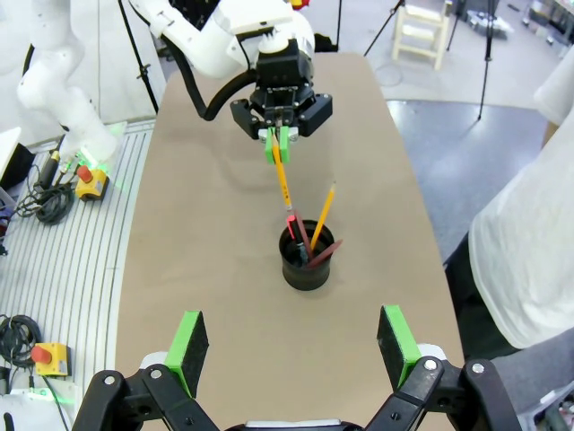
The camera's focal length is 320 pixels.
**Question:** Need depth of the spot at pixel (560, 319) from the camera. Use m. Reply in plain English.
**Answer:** Its depth is about 0.449 meters.

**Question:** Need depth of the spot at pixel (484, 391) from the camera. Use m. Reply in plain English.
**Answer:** Its depth is about 0.075 meters.

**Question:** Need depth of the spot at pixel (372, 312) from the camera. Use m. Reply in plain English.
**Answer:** Its depth is about 0.519 meters.

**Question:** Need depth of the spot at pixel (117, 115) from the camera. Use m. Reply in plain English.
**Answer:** Its depth is about 1.930 meters.

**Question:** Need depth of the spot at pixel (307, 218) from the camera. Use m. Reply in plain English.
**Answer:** Its depth is about 0.615 meters.

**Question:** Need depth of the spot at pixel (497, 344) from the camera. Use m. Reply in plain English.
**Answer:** Its depth is about 0.629 meters.

